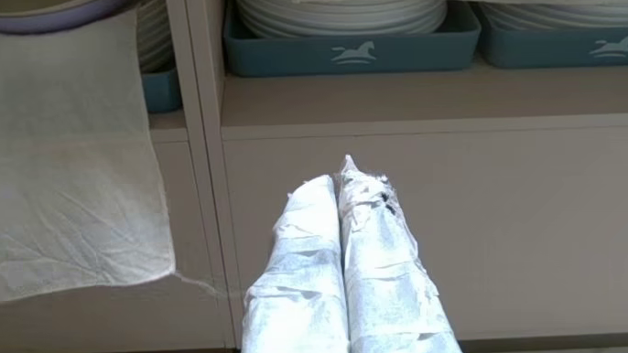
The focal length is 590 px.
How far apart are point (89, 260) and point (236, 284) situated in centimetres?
17.2

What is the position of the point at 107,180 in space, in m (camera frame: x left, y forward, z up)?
(0.199, 0.559, -0.004)

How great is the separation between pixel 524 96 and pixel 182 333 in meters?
0.493

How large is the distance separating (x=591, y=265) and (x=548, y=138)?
20.9 centimetres

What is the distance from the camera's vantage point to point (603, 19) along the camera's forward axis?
1.964 feet

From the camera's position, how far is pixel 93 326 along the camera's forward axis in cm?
72.9

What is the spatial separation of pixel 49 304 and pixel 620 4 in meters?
0.700

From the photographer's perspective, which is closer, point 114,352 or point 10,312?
point 10,312

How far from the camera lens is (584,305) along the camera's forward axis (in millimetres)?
740

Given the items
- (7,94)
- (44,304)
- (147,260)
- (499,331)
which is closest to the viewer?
(7,94)

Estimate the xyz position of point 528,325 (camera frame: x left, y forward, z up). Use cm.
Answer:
(-27.5, 75.9, -19.2)

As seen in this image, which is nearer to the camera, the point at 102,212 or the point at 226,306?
the point at 102,212

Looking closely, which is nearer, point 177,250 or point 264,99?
point 264,99

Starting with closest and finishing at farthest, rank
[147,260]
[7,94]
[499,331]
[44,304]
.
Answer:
[7,94]
[147,260]
[44,304]
[499,331]

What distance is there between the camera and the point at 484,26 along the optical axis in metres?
0.612

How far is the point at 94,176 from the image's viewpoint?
1.823 feet

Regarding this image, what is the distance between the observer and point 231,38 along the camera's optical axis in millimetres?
592

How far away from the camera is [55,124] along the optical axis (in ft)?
1.758

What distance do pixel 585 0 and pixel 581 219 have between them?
22.3 centimetres

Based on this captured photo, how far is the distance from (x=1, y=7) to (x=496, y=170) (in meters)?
0.494

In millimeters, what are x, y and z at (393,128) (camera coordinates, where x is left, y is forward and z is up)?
(-72, 555, 43)

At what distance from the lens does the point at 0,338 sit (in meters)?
0.733

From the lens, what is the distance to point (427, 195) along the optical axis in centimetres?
60.7
